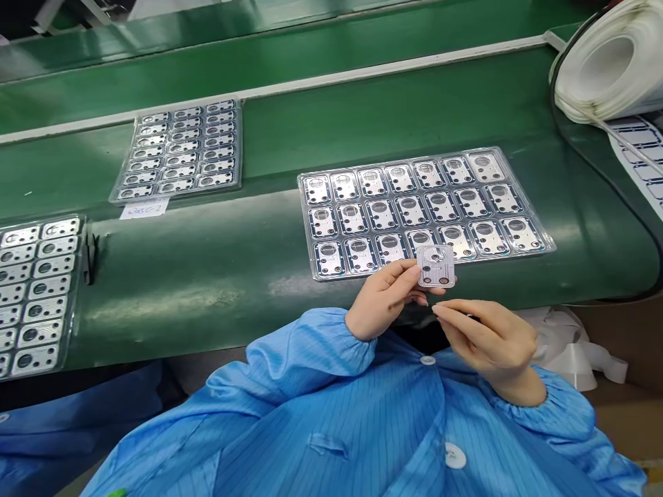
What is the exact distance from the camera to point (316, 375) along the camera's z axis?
23.9cm

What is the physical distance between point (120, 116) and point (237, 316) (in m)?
0.617

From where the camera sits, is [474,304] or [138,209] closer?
[474,304]

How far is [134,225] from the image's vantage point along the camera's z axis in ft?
1.278

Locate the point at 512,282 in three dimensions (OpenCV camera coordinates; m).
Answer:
(0.243, 0.061, 0.281)

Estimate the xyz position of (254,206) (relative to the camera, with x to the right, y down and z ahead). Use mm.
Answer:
(-126, -91, 371)

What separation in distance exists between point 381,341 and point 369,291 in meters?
0.162

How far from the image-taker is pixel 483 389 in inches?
9.59

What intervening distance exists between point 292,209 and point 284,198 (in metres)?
0.033

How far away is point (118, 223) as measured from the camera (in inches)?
15.64

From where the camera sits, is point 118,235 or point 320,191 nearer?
point 320,191

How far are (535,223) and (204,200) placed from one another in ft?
1.677

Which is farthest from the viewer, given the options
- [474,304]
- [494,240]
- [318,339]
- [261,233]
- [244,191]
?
[244,191]

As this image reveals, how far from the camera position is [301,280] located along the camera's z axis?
0.316 metres

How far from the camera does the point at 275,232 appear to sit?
34.5cm

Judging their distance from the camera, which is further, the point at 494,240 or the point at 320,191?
the point at 320,191

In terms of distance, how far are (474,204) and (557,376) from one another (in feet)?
0.972

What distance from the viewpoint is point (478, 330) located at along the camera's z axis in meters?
0.183

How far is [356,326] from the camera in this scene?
22.6cm

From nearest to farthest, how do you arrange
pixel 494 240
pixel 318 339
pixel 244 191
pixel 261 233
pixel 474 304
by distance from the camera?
pixel 474 304
pixel 318 339
pixel 494 240
pixel 261 233
pixel 244 191

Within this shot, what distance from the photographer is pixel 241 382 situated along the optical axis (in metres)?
0.252

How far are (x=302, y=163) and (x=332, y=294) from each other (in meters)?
0.304

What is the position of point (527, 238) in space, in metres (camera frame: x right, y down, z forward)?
(0.264, -0.018, 0.281)
